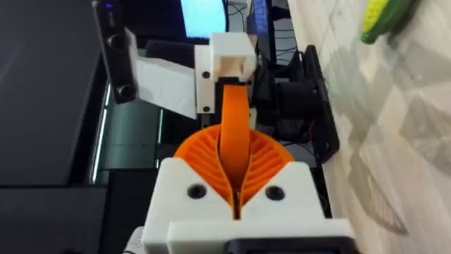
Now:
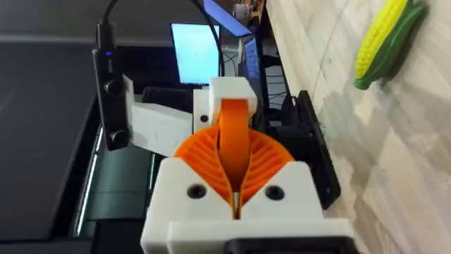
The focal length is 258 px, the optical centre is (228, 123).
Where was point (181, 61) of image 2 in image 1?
[187, 13]
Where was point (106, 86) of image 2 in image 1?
[108, 40]
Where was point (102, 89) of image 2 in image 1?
[105, 43]
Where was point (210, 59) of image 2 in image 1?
[216, 12]
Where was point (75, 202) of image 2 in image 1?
[89, 154]
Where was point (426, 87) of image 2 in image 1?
[433, 42]
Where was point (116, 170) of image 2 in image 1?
[126, 124]
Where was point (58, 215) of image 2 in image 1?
[73, 165]
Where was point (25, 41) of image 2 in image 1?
out of view
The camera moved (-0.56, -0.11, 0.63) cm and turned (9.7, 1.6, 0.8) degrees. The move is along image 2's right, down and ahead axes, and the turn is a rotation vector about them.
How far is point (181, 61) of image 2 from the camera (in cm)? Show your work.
Match in image 1: (187, 13)
Lens distortion: small
Without the rotation = (187, 13) rotated by (-9.7, -1.6, -0.8) degrees = (181, 62)
Shift in y = 62 − 61 = 1 px, too small to triangulate
Depth ≈ 256.6 cm
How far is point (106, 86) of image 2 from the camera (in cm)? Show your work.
Match in image 1: (108, 40)
Lens distortion: small
Without the rotation = (108, 40) rotated by (-9.7, -1.6, -0.8) degrees = (103, 87)
Shift in x = 103 − 106 = -3 px, too small to triangulate
Depth ≈ 28.4 cm
